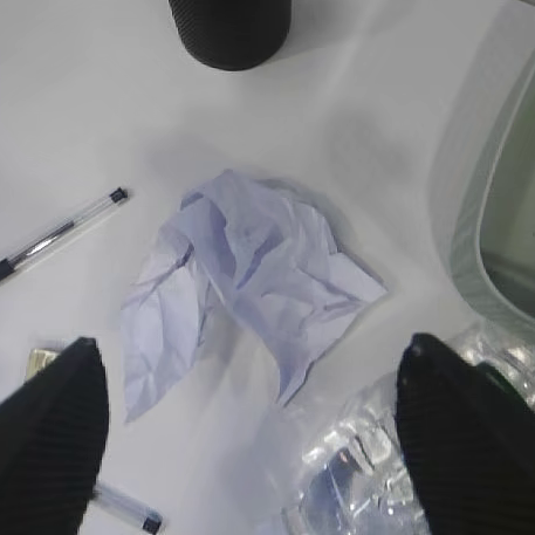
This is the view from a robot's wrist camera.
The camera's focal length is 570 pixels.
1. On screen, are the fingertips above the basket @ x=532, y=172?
no
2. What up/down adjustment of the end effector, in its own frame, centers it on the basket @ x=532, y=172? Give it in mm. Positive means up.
-42
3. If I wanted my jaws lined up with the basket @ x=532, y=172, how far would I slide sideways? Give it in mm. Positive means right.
+181
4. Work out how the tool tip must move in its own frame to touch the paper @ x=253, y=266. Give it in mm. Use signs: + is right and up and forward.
[+6, -67, +166]
